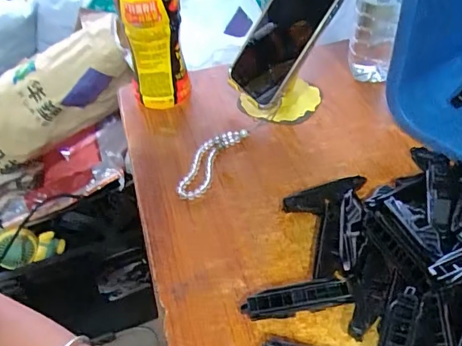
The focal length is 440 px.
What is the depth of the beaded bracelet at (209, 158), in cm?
44.7
